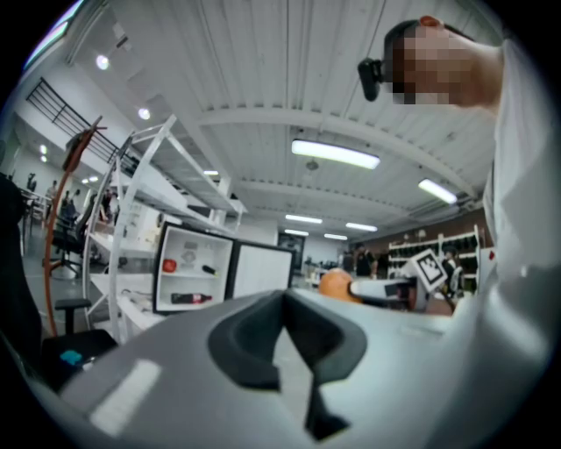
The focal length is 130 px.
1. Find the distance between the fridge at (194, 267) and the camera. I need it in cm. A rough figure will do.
around 77 centimeters
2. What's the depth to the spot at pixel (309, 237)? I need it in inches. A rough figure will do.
around 224 inches
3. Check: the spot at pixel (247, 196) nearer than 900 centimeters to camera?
yep
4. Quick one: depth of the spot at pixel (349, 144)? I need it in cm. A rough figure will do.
around 167 centimeters
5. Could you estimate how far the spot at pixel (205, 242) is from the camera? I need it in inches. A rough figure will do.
around 33 inches
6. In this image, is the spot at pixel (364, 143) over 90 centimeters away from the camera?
yep
